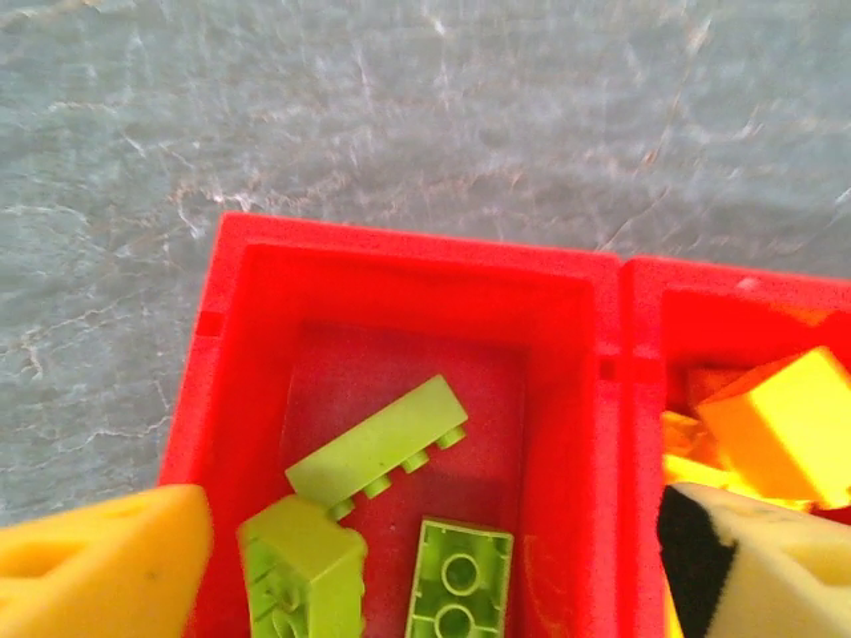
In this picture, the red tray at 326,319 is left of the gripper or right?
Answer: left
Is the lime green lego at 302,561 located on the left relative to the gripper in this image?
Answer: yes
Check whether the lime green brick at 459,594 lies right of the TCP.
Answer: yes
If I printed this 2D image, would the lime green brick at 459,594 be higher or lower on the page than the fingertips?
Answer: lower
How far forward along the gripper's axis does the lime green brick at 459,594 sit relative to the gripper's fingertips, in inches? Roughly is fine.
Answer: 2 in
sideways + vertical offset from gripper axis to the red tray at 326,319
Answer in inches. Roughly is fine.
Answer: left by 2 in and down by 1 in
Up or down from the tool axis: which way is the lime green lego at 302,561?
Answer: down
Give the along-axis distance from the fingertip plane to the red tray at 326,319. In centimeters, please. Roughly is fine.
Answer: 13 cm
